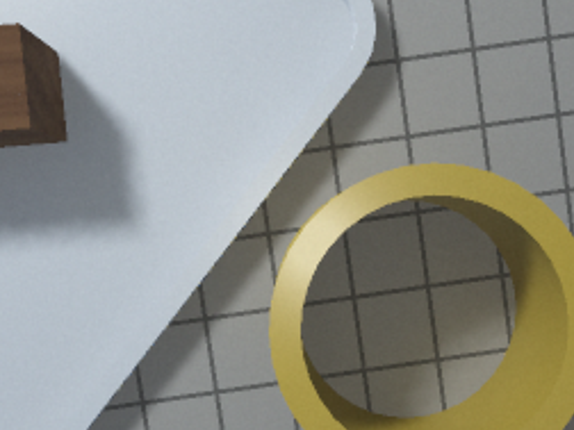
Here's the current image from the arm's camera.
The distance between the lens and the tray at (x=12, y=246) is 25.0 cm.
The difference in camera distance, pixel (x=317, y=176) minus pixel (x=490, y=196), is 4.8 cm.
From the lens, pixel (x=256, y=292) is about 25.3 cm away.
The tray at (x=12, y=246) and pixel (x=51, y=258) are 1.4 cm apart.
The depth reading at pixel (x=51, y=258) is 25.0 cm.
